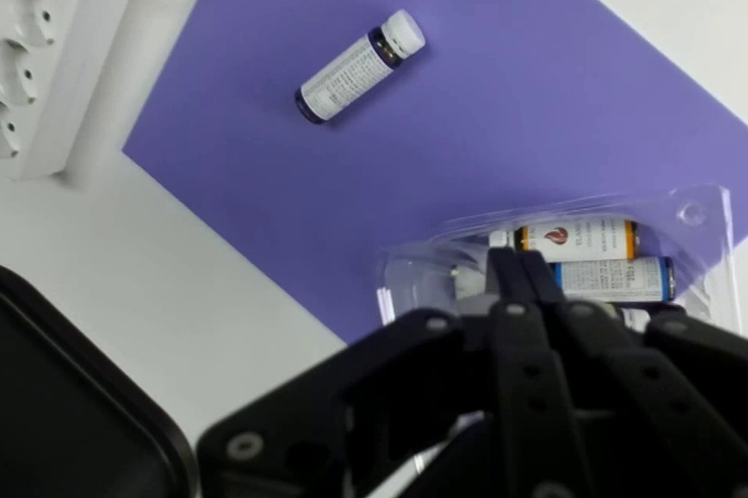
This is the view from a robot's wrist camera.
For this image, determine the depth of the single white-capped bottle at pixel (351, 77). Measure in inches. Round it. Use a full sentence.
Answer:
The z-distance from the camera to the single white-capped bottle at pixel (351, 77) is 12 inches.
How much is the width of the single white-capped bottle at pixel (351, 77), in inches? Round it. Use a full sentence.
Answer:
The real-world width of the single white-capped bottle at pixel (351, 77) is close to 1 inch.
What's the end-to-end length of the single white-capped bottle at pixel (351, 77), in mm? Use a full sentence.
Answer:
Tip to tip, the single white-capped bottle at pixel (351, 77) measures about 81 millimeters.
